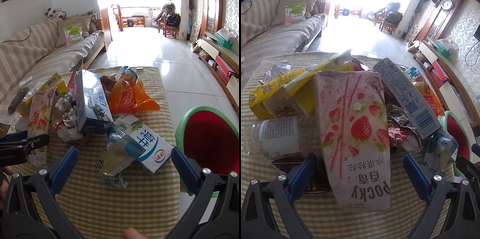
<question>Need depth of the long blue-grey box at (90, 99) from the camera.
A. 1.7 in
B. 7.2 in
C. 3.5 in
D. 0.8 in</question>
<answer>B</answer>
<question>Looking at this photo, what's the depth of the orange bag at (131, 97)?
A. 4.7 in
B. 8.1 in</question>
<answer>B</answer>
<question>How far is it from the striped tablecloth at (107, 202) over to the long blue-grey box at (90, 99)?
A. 6.9 in
B. 28.0 in
C. 11.0 in
D. 17.6 in</question>
<answer>A</answer>
<question>What is the distance between the camera and the point at (90, 109)?
A. 4.4 in
B. 3.0 in
C. 6.6 in
D. 2.0 in</question>
<answer>C</answer>
<question>Please report the distance between the lens and the striped tablecloth at (107, 202).
A. 3.9 in
B. 2.6 in
C. 1.7 in
D. 5.9 in</question>
<answer>D</answer>
